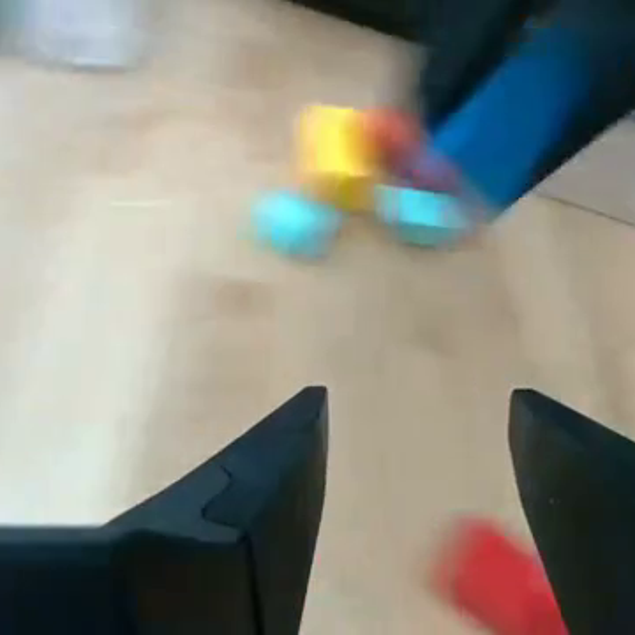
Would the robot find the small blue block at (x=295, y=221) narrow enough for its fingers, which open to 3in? yes
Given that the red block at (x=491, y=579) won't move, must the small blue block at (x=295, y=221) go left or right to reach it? right
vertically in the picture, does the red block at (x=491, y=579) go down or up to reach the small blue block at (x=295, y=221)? up
